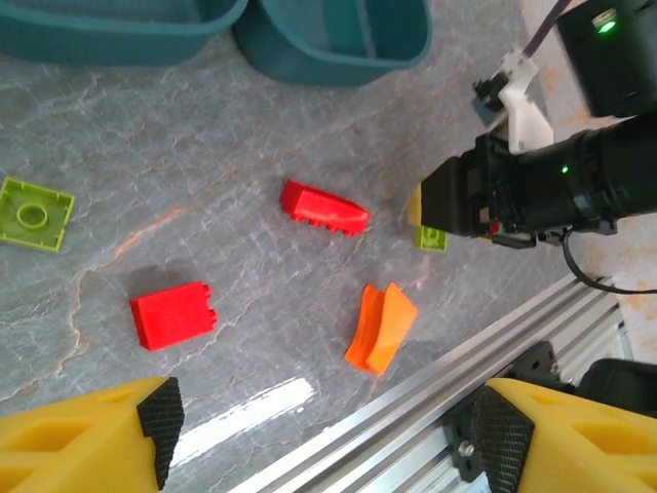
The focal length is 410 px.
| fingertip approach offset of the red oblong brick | 21.2 cm |
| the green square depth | 21.3 cm |
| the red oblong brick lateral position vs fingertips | Left: 0.4 cm |
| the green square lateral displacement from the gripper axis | Left: 15.8 cm |
